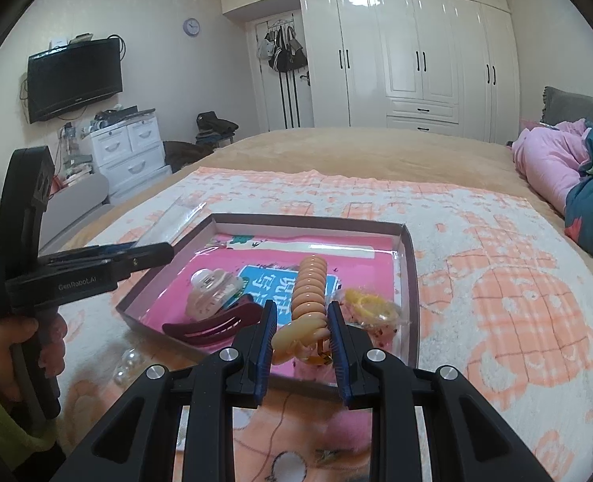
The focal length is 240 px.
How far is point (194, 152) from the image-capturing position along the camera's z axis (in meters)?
1.597

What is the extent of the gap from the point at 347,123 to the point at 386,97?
1.702 feet

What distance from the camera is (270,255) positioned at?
333 mm

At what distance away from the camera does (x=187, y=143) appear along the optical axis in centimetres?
164.5

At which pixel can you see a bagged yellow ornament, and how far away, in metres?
(368, 305), 0.202 metres

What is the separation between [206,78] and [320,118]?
1356mm

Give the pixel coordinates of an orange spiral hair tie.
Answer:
[310, 295]

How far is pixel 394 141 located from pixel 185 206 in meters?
1.059

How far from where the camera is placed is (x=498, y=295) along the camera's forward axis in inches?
8.21

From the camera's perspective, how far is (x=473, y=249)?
285 mm

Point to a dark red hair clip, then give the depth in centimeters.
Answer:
(213, 327), 20.9 centimeters

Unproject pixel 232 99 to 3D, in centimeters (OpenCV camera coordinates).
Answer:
(-79.8, -174.7, 256.4)

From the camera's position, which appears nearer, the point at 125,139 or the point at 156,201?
the point at 156,201

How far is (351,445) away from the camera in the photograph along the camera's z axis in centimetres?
10.9

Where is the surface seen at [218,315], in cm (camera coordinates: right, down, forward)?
(-7.2, 6.8, 20.9)

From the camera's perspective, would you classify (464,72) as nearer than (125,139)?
No

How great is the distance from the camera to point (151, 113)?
1.301 meters

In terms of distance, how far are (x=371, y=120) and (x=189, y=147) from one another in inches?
70.29

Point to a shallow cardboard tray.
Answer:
(410, 289)

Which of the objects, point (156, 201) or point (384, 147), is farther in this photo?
point (384, 147)

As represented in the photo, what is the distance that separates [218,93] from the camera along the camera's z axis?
2327 mm
